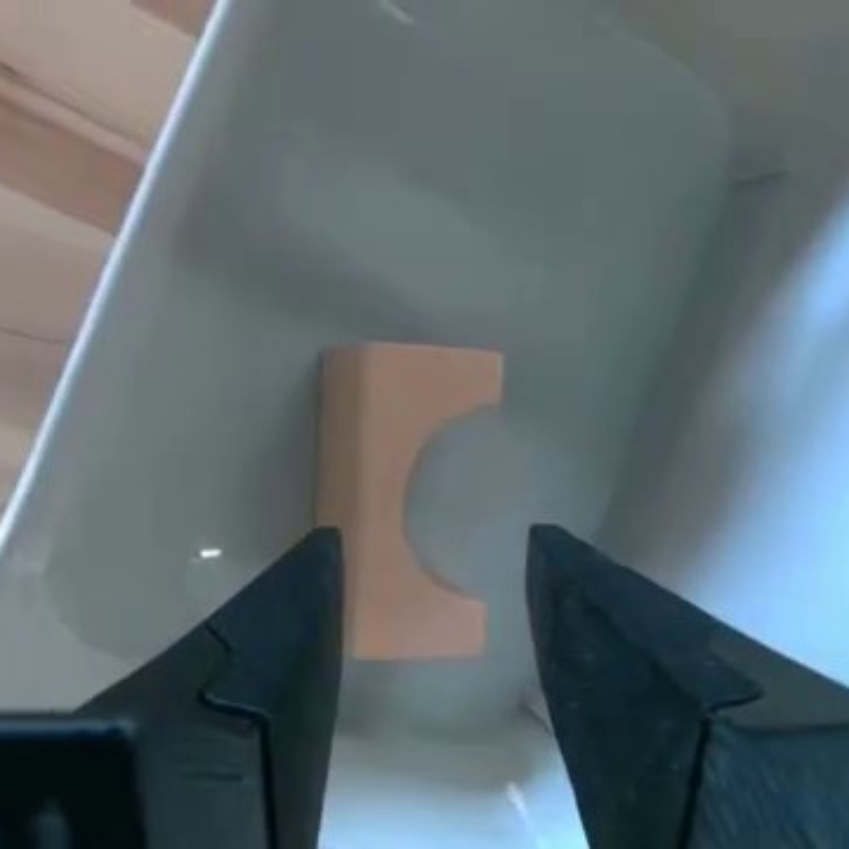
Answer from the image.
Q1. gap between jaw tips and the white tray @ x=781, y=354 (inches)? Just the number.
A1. 4.2

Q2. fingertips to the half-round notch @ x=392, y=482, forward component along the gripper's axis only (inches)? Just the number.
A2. 1.7

